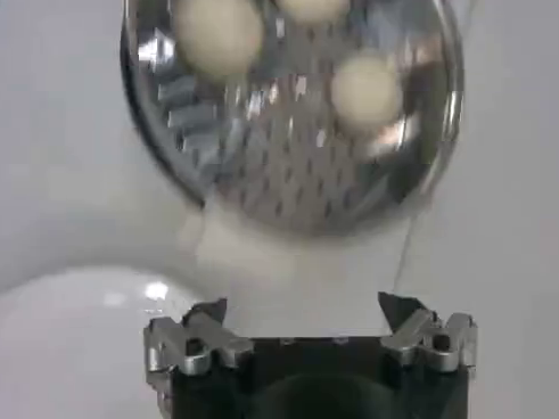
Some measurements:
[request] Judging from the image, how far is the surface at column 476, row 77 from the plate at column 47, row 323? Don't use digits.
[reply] sixty-nine centimetres
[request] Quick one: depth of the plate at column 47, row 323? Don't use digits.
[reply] thirty-eight centimetres
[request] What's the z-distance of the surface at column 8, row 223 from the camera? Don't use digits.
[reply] thirty-eight centimetres
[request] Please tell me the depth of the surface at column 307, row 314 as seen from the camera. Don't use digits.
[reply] fifty-one centimetres
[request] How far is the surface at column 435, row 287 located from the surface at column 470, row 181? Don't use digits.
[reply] nineteen centimetres
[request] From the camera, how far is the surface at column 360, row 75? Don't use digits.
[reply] thirty-four centimetres
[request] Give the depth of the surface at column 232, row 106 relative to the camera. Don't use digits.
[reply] thirty-three centimetres
